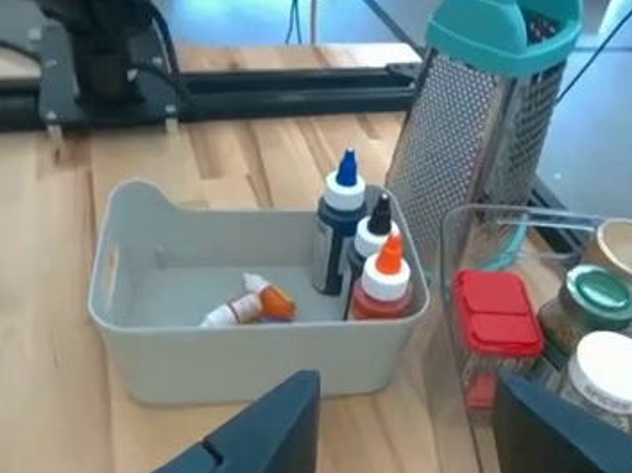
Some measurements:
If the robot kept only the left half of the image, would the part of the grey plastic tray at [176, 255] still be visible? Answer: Yes
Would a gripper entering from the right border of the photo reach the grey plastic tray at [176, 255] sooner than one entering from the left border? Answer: No
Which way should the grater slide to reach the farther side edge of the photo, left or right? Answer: Left
